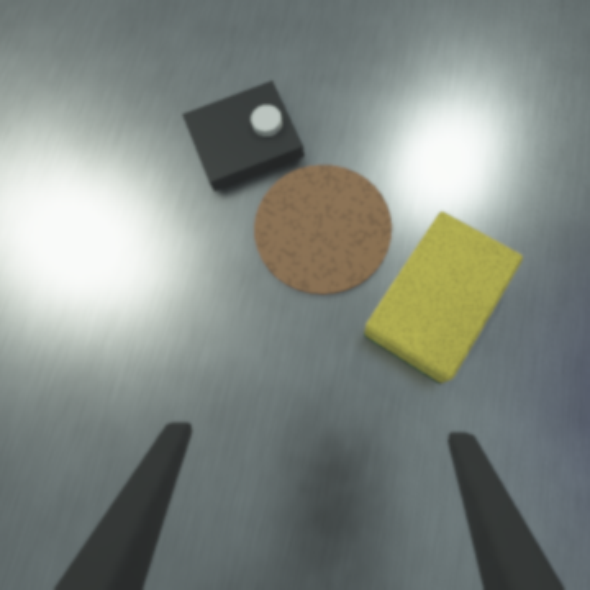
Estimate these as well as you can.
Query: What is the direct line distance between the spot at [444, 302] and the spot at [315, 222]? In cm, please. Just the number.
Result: 10.5
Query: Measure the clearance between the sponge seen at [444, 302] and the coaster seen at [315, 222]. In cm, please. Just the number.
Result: 1.5
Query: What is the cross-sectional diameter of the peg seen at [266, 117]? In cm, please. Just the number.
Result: 2.0
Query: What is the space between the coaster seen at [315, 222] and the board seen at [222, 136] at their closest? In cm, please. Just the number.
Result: 1.0
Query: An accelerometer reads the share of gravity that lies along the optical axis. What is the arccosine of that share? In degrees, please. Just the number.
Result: 16
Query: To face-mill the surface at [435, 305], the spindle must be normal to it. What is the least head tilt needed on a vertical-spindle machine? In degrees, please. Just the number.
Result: 0
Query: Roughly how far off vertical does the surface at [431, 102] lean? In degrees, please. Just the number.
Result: 90
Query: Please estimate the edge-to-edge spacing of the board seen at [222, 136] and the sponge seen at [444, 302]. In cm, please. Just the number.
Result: 10.5
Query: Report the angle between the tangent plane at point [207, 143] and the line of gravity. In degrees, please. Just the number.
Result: 90
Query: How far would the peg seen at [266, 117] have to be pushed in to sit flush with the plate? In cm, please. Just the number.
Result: 0.7
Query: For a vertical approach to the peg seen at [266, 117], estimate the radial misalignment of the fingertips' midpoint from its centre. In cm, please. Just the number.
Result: 21.3
